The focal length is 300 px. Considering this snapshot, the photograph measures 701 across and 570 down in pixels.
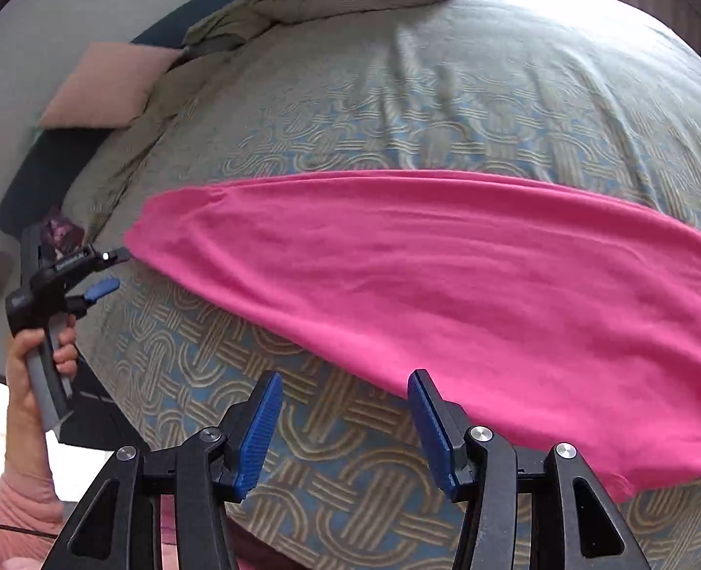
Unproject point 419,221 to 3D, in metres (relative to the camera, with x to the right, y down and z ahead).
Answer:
(0.048, -0.044, 0.205)

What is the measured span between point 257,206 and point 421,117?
0.631 ft

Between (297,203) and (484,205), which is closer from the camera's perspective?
(484,205)

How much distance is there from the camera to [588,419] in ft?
0.358

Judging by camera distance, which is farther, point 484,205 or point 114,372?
point 114,372

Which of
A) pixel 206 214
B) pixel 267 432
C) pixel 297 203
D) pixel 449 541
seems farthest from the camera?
pixel 206 214

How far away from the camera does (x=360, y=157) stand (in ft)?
0.914

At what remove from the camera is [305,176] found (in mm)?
273

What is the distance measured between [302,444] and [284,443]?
1.3 centimetres

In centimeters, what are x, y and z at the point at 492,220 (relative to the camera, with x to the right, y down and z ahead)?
(9.7, -4.5, 18.8)

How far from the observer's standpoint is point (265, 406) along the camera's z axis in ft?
0.305

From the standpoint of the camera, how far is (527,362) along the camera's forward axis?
142mm

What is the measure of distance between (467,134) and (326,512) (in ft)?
1.053

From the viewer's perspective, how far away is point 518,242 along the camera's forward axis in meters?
0.173

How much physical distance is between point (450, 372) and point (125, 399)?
31.8 centimetres

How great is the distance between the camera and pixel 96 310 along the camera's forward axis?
338 mm

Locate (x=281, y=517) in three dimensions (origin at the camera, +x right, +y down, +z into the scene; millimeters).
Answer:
(-45, 150, 150)

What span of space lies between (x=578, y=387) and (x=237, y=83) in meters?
0.749

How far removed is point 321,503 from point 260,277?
0.169 m

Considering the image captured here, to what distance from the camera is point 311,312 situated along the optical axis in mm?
201

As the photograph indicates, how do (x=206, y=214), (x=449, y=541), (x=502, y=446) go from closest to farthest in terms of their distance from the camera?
(x=502, y=446) → (x=449, y=541) → (x=206, y=214)

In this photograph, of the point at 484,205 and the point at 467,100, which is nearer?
the point at 484,205

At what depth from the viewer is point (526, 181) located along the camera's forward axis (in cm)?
19.4
